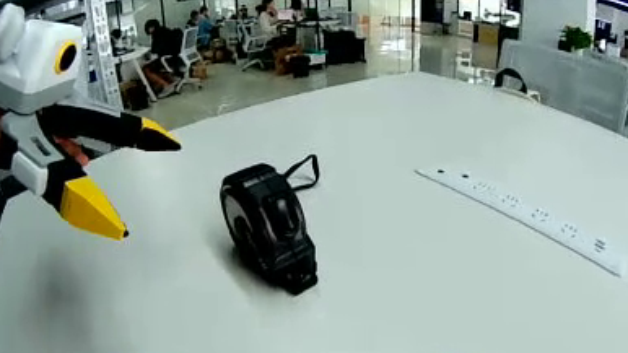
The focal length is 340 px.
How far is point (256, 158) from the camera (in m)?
0.496
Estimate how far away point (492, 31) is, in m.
4.674
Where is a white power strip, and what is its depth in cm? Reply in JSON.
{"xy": [459, 179], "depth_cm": 41.1}
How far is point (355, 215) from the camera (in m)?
0.360
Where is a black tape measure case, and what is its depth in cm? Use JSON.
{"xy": [264, 218], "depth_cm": 25.4}
